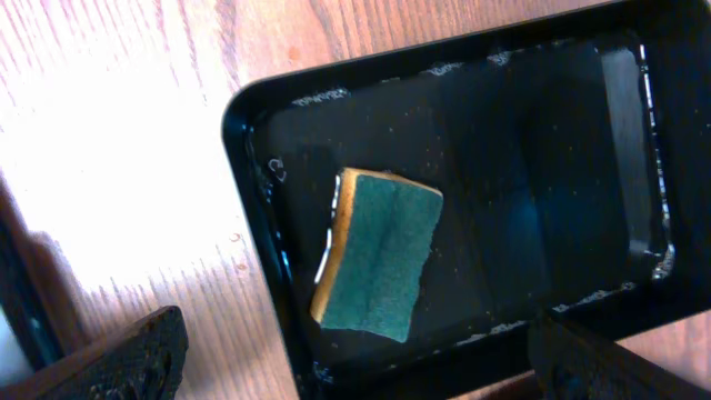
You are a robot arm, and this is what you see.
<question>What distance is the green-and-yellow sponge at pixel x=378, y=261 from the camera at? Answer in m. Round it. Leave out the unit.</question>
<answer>0.20</answer>
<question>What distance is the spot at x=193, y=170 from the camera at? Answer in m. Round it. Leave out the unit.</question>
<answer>0.20</answer>
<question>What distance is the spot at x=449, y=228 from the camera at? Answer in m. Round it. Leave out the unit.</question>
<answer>0.23</answer>
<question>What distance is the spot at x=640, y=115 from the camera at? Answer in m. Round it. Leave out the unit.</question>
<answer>0.24</answer>
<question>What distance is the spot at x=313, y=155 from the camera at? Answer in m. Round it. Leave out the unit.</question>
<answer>0.21</answer>
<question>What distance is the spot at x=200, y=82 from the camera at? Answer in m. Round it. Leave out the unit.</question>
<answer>0.20</answer>
